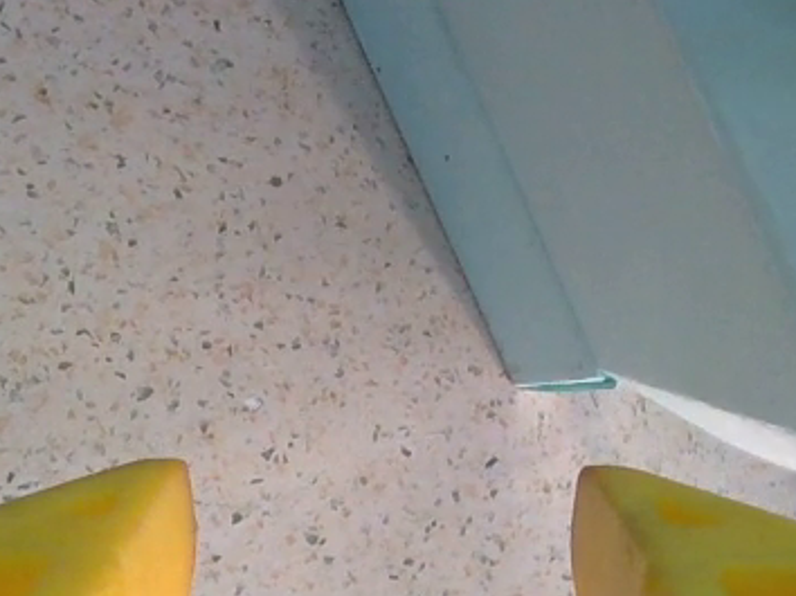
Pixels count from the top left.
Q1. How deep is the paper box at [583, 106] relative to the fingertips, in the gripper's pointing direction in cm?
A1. 11.0 centimeters

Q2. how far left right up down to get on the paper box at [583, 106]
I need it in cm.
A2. 4.3 centimeters right; 0.3 centimeters up

